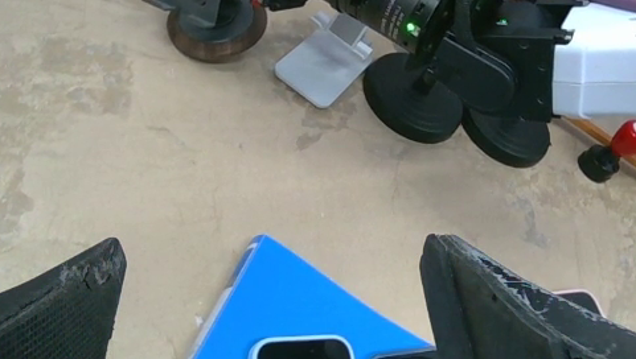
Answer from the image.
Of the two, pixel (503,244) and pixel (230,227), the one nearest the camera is pixel (230,227).
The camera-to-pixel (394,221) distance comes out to 0.508 m.
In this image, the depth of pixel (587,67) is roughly 0.323 m.
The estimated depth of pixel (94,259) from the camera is 0.128 m.
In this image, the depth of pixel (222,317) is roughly 0.384 m.
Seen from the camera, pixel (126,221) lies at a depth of 0.413 m.
